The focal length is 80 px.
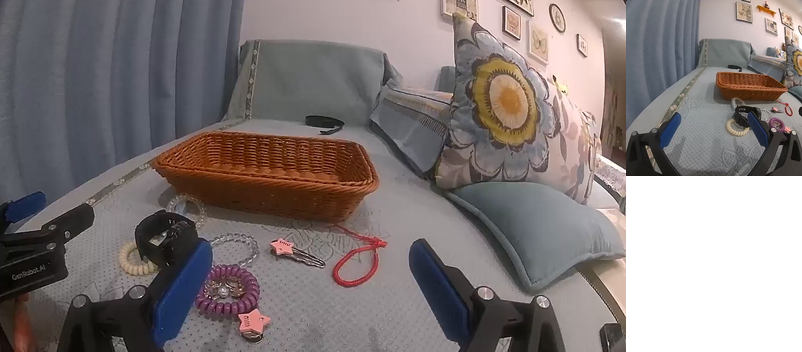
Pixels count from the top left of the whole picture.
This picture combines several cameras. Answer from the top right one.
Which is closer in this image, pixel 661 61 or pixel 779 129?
pixel 779 129

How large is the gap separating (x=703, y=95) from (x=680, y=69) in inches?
20.79

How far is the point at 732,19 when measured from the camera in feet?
3.447

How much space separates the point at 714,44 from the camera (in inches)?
44.04

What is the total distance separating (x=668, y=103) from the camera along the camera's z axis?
27.1cm

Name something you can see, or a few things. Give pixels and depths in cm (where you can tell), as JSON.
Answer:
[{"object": "clear beaded bracelet", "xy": [736, 101]}, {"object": "pink star hair clip", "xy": [776, 109], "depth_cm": 20.4}, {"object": "red cord bracelet", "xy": [788, 110]}, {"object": "brown wicker basket", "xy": [749, 89], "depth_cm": 22.9}, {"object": "black watch", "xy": [743, 115]}, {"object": "cream spiral hair tie", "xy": [736, 130]}]

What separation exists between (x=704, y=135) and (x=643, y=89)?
376mm

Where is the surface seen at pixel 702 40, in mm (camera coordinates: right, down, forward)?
(-190, -740, 1148)

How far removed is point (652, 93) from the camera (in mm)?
384

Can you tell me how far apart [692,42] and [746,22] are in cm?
102.0

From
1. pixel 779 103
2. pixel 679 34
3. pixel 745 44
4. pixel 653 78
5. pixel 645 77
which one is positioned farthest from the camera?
pixel 745 44

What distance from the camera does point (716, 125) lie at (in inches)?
7.24

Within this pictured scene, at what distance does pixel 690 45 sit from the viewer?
80.6cm

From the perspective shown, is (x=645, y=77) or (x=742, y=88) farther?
(x=645, y=77)

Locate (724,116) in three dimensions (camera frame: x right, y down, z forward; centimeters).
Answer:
(2.7, 7.6, 21.1)

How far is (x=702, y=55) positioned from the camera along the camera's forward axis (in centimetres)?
114.4

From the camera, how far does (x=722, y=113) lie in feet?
0.731

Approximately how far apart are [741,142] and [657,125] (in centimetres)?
20.9
